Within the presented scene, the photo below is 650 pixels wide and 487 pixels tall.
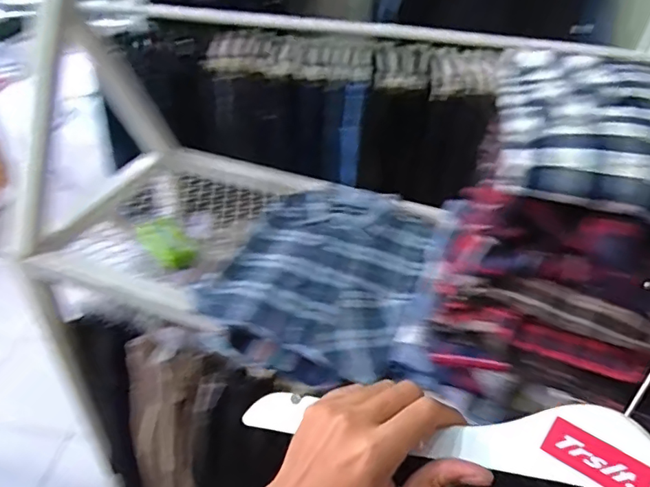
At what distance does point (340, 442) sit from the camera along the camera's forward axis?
0.306m

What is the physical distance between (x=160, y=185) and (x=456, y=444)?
78.9cm

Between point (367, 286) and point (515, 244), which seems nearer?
point (515, 244)

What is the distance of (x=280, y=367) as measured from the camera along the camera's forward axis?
0.626 m

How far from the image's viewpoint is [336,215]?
81.6 cm

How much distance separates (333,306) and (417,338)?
11.2 centimetres

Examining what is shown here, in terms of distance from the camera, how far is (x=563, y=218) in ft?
1.317

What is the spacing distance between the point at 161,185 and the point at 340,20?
936 millimetres

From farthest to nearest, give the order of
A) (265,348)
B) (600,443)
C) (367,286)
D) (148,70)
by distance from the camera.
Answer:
(148,70), (367,286), (265,348), (600,443)

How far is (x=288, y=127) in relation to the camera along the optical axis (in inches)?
51.86

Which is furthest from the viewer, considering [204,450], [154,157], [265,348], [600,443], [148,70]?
[148,70]

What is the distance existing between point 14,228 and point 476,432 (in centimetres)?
248.1

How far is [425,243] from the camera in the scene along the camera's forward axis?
783 millimetres

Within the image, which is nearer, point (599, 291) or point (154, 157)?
point (599, 291)

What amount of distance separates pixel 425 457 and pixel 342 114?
1165 millimetres

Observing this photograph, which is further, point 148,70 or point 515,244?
point 148,70

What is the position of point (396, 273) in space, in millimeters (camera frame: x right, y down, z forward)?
(99, 42, 701)

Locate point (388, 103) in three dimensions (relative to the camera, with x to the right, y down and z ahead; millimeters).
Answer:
(171, -371, 1391)

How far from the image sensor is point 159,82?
1273 mm

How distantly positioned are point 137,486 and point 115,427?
0.126 m

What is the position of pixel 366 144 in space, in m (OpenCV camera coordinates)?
(0.113, -0.264, 1.398)

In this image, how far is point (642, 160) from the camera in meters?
0.380

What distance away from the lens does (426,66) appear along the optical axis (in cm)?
144.1
